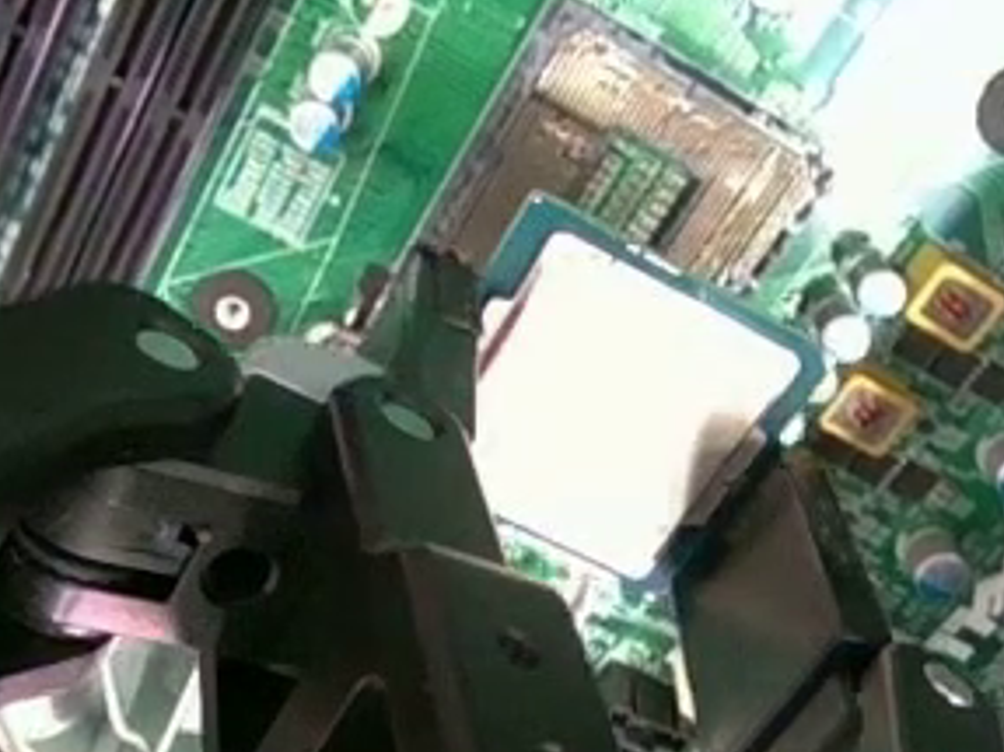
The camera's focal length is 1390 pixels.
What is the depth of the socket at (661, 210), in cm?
18.1
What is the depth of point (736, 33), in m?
0.169
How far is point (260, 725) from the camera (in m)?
0.109
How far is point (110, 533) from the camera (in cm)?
10.7
